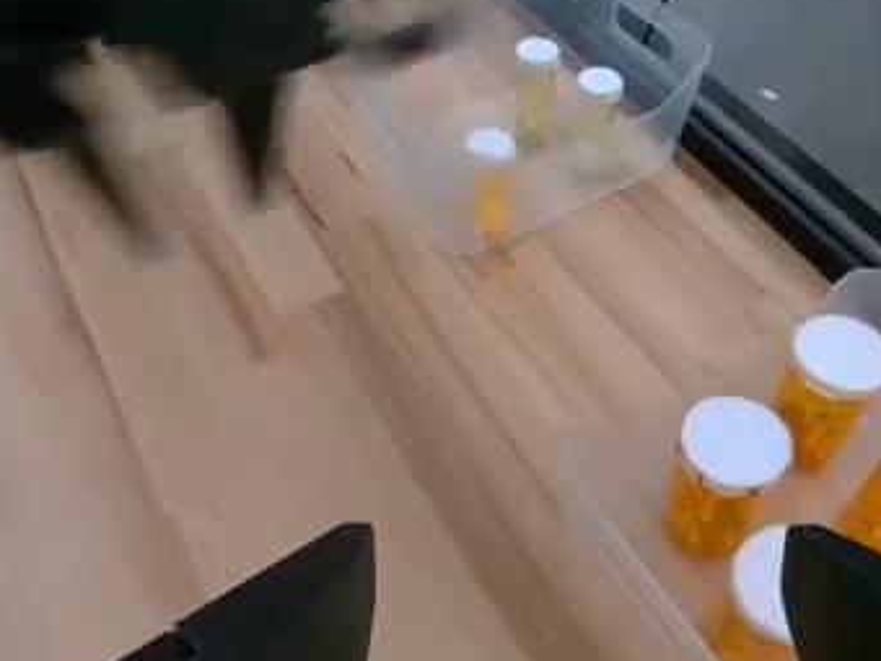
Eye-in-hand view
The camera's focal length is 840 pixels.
(1) If the bottle @ (491, 143) should be pushed away from the white cap @ (737, 441), do the fingers go on its right or left side in the camera image?
Solution: right
(2) If the photo were cut vertically halfway between the white cap @ (737, 441) and the bottle @ (491, 143), would the bottle @ (491, 143) be on the left or right piece?
Solution: left
